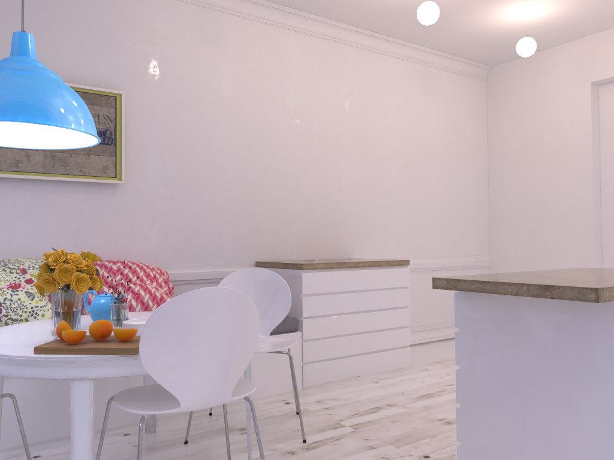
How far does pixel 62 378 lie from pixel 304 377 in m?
2.14

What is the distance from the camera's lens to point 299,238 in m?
4.48

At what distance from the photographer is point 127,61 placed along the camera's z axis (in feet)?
12.1

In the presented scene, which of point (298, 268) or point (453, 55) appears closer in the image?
point (298, 268)

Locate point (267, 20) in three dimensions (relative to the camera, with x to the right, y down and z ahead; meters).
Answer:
(-0.33, -1.71, 4.34)

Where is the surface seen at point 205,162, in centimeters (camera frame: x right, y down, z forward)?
(-76, -51, 401)

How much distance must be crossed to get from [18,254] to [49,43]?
1365 millimetres

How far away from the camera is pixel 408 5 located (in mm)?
4364

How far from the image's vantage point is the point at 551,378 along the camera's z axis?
6.07 ft

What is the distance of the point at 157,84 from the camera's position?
3.81 metres

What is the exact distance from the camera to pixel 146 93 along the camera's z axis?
3764 millimetres

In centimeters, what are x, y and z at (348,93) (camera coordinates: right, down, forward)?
(38, -124, 483)

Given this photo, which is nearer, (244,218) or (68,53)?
(68,53)

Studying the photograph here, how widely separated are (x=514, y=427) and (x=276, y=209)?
275 centimetres

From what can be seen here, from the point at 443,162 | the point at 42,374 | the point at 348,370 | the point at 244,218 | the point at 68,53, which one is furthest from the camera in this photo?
the point at 443,162

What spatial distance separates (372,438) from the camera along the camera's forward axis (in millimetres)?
2668

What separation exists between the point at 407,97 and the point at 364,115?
612 millimetres

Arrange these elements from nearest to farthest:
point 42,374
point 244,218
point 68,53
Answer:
point 42,374
point 68,53
point 244,218

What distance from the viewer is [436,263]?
17.7 feet

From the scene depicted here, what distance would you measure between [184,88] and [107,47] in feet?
1.92

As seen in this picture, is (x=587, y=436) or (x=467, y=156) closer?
(x=587, y=436)

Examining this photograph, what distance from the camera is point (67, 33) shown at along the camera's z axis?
348 centimetres

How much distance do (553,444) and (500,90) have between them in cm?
476
